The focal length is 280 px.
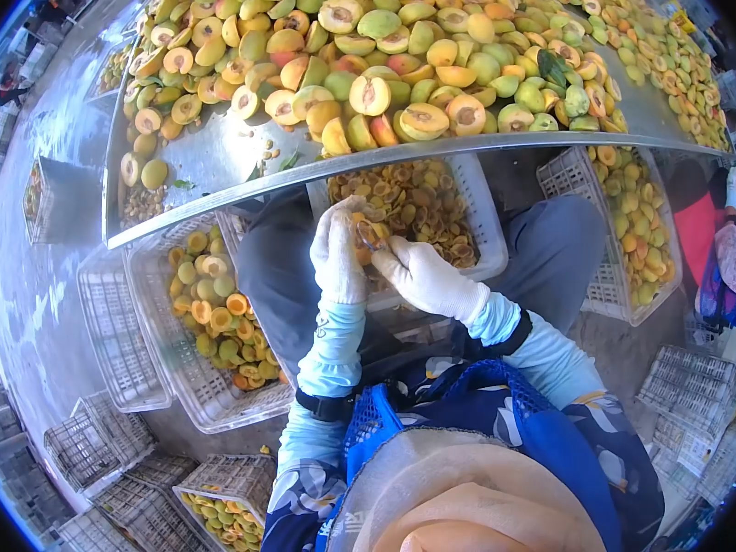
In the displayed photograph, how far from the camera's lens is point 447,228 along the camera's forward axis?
0.621 m

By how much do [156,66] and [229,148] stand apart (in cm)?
25.2

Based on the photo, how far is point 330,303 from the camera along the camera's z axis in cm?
31.6

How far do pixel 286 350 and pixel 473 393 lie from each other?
0.276m

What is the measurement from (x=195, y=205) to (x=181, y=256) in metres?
0.423

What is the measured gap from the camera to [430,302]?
29.3cm

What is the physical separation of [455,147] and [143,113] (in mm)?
552

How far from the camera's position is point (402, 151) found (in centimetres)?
35.0

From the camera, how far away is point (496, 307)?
0.288 metres

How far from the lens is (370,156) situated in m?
0.349

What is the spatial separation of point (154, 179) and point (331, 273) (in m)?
0.416

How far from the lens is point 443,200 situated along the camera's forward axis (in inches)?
24.89

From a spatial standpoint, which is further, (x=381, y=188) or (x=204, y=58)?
(x=381, y=188)

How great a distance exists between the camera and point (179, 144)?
0.408 metres

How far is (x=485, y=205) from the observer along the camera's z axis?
1.703 feet

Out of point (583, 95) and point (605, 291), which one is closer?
point (583, 95)

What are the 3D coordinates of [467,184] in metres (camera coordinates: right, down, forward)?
(0.216, -0.197, 0.565)

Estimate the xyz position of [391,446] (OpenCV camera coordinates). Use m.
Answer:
(0.020, 0.147, 0.211)

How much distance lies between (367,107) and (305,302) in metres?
0.284

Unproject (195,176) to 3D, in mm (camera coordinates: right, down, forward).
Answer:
(-303, -173, 408)

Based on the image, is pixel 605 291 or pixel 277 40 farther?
pixel 605 291
